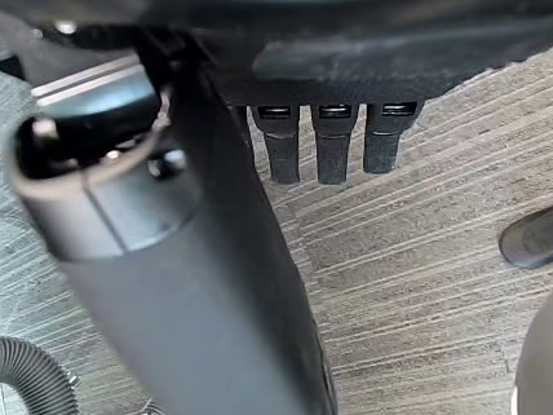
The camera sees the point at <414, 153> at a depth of 58.7 cm.
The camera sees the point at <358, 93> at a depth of 10.8 cm.
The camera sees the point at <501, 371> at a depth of 52.2 cm.
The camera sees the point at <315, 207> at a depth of 66.3 cm.
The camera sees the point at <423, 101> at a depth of 11.4 cm.
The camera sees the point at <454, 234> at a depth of 55.6 cm.
